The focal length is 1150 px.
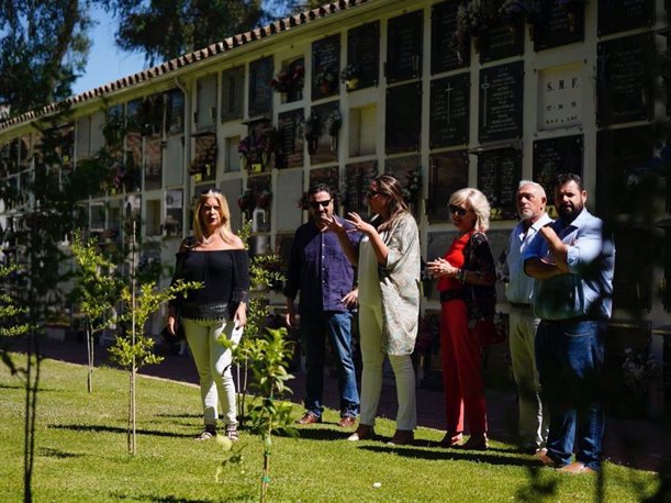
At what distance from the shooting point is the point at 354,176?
614 inches

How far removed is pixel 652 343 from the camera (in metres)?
3.65

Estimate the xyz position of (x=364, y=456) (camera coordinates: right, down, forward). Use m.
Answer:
(0.17, 1.23, 6.93)

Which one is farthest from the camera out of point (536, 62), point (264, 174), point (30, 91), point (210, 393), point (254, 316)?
point (264, 174)

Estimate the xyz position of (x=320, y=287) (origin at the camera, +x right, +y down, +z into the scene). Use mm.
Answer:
(-115, 267, 8602)

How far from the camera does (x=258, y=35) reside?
17.6 metres

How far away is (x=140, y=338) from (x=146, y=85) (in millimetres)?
14923

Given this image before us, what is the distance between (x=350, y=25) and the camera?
15820mm

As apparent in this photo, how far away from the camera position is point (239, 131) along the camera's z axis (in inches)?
745

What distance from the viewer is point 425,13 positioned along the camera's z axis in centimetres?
1439

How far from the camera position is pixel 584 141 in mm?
11161

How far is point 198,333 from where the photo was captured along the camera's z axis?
7.51 m

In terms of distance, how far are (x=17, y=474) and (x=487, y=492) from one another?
8.00ft

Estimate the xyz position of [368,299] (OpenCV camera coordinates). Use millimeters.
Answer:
(218, 317, 7625)

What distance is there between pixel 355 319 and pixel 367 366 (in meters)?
7.65

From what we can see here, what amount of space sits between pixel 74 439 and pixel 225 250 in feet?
5.18

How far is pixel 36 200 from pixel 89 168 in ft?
0.72

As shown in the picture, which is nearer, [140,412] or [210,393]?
[210,393]

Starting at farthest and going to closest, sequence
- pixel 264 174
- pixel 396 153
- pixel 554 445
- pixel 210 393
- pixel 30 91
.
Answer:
pixel 264 174 → pixel 396 153 → pixel 210 393 → pixel 554 445 → pixel 30 91

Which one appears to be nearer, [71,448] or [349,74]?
[71,448]

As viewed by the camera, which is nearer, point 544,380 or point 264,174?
point 544,380

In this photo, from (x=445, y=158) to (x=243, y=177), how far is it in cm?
557

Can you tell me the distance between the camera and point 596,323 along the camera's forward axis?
1651 millimetres
